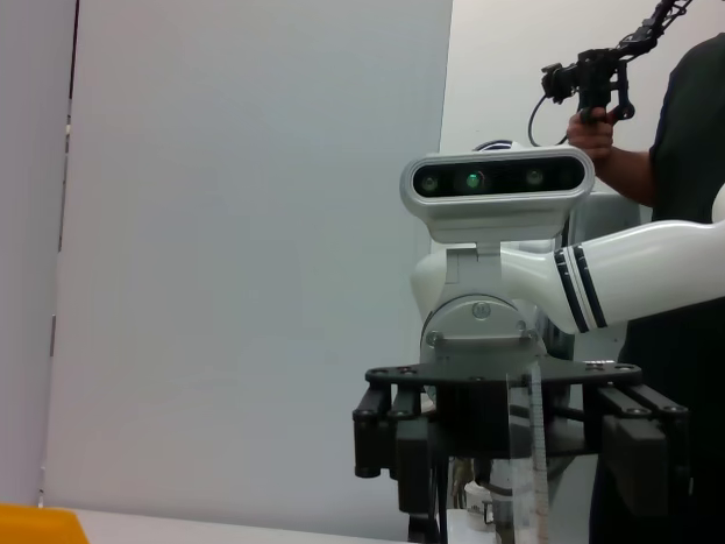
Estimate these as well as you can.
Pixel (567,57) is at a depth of 212.4 centimetres.
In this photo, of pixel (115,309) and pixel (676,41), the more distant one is pixel (676,41).
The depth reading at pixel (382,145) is 74.4 centimetres.
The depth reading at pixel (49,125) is 71.8 centimetres.
